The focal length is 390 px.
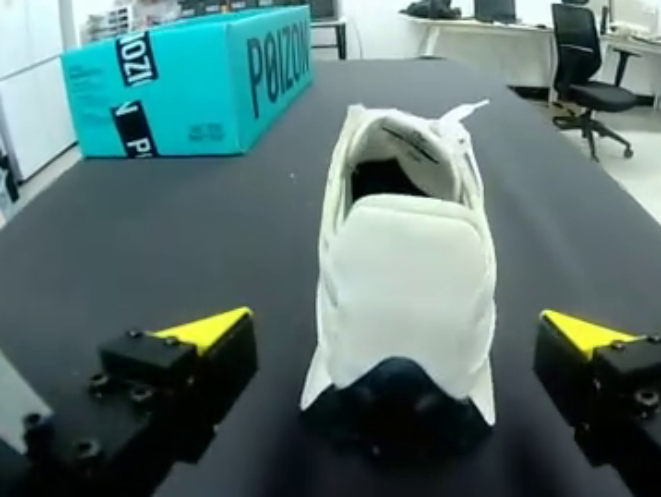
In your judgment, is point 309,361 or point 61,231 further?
point 61,231

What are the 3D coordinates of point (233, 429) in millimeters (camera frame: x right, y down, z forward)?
(-51, 92, 178)

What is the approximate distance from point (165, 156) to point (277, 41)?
0.235 m

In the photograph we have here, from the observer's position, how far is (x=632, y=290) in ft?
0.694

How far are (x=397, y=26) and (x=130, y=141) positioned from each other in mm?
2904

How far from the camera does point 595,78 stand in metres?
2.377

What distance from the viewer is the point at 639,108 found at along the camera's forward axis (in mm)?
2764

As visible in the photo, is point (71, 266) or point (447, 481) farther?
point (71, 266)

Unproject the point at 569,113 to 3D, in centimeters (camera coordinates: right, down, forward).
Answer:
(186.6, -101.4, 249.5)

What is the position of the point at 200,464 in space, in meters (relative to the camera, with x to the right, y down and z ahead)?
(-0.066, 0.107, 0.161)

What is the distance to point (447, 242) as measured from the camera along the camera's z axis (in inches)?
4.21

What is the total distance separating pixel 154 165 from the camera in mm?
449

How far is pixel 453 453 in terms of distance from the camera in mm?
157

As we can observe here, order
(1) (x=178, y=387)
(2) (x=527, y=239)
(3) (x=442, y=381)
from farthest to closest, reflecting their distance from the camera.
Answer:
(2) (x=527, y=239) → (3) (x=442, y=381) → (1) (x=178, y=387)

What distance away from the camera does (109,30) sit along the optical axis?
265.7 centimetres

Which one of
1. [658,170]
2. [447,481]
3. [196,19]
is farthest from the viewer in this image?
[658,170]

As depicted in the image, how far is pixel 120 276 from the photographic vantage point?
279 mm

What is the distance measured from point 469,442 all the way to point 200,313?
178mm

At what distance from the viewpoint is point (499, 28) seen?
85.97 inches

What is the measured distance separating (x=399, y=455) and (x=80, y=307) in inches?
9.46

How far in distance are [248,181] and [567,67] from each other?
2.344 m

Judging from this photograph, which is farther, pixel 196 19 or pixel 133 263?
pixel 196 19

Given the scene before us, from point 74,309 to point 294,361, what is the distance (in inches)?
7.03
